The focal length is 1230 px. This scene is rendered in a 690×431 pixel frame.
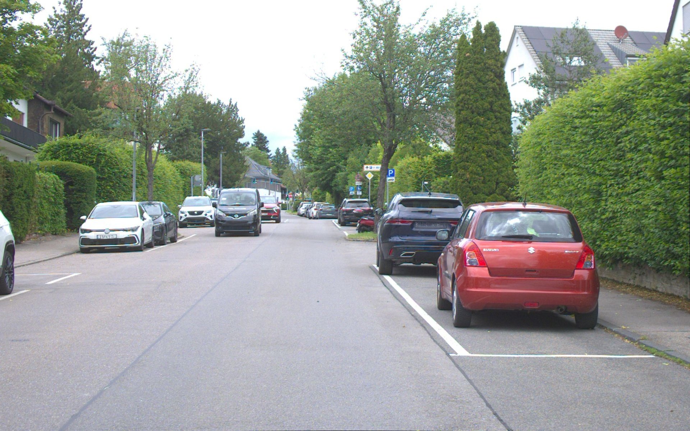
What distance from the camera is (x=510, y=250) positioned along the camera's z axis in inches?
553

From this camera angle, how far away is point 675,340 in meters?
13.2

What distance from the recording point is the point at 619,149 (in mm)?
19372

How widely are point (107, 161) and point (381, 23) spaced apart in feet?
55.1

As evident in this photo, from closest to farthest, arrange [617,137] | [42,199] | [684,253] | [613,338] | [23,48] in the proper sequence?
[613,338]
[684,253]
[617,137]
[23,48]
[42,199]

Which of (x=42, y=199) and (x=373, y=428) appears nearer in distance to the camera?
(x=373, y=428)

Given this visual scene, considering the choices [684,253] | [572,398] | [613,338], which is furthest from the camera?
[684,253]

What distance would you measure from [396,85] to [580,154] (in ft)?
85.1

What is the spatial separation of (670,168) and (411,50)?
29657 millimetres

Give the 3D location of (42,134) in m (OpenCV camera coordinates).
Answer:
(-16.34, -4.18, 67.17)

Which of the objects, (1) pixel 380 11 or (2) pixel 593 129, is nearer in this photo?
(2) pixel 593 129

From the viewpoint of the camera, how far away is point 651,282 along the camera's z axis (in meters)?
20.1

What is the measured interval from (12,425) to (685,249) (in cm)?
1056

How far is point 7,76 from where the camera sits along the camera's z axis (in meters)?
34.6

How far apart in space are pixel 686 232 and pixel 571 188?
6.35 m

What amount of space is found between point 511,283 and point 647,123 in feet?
14.8

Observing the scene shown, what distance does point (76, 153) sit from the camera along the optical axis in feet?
187

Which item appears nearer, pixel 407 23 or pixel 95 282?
pixel 95 282

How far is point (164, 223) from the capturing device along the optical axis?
39272mm

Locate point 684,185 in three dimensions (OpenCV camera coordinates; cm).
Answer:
(452, -34, 1628)

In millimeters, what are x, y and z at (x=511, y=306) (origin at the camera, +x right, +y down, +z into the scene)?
(1920, 1072, 13990)

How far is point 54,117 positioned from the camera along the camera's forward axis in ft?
232

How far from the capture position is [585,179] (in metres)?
20.6
